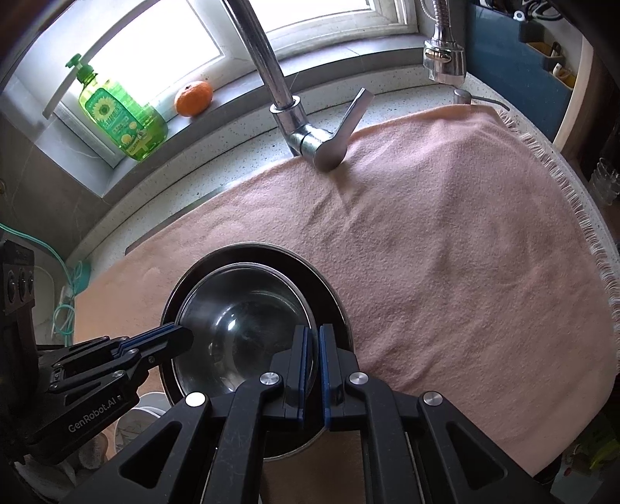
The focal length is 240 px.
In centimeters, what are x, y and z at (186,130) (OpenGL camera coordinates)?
(-22.4, 24.8, -33.3)

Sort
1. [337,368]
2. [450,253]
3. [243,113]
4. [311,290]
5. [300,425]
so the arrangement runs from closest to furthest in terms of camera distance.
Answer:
[300,425] → [337,368] → [311,290] → [450,253] → [243,113]

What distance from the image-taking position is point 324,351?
3.85 inches

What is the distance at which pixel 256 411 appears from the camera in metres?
0.061

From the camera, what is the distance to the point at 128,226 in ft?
1.376

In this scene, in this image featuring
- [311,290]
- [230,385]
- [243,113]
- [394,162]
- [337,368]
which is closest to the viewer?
[337,368]

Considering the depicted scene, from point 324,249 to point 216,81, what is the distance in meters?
0.433

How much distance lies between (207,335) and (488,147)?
35.7 cm

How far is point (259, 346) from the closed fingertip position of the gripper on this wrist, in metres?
0.058

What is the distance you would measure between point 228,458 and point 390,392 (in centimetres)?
5.4

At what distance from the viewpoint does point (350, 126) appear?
0.211m

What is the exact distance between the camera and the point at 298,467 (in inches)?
6.11

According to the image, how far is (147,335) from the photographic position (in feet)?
0.443

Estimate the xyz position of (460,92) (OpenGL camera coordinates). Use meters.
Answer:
(0.219, 0.262, -0.228)

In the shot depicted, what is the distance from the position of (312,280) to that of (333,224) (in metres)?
0.105

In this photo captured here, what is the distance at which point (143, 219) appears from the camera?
1.334 ft

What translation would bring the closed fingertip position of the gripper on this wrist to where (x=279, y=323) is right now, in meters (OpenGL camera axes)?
(-0.023, -0.001, -0.034)

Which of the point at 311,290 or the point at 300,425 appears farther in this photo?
the point at 311,290

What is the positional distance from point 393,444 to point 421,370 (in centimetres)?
13.6

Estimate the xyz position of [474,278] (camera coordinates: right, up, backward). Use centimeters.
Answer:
(14.0, -0.8, -17.2)

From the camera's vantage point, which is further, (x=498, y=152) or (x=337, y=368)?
(x=498, y=152)

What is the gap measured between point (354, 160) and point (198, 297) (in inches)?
8.31

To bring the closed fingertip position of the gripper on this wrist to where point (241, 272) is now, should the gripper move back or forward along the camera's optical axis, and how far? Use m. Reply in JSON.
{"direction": "forward", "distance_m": 0.028}

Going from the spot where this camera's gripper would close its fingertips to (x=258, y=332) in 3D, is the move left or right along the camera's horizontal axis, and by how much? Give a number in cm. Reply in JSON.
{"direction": "left", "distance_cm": 4.0}

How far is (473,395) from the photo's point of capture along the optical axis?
0.459ft

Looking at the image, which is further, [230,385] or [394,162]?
[394,162]

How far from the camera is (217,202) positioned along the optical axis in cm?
28.7
